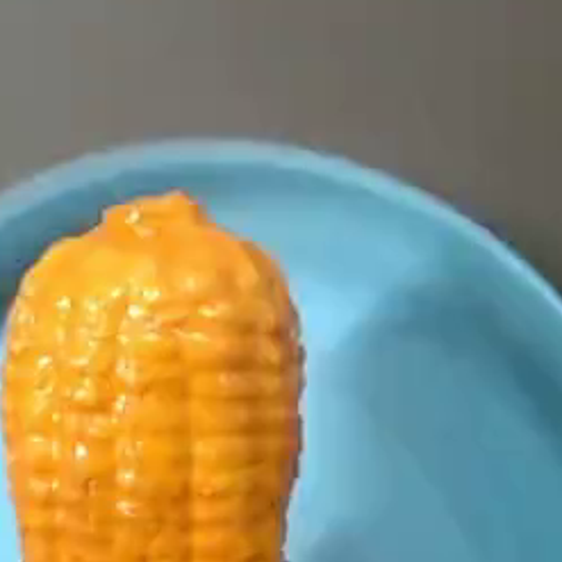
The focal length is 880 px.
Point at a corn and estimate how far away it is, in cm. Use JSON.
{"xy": [149, 463], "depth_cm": 11.5}
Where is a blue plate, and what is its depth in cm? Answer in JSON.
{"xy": [503, 481], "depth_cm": 18.9}
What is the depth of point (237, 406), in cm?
11.6
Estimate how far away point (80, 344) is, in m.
0.12
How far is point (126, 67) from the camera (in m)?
0.19
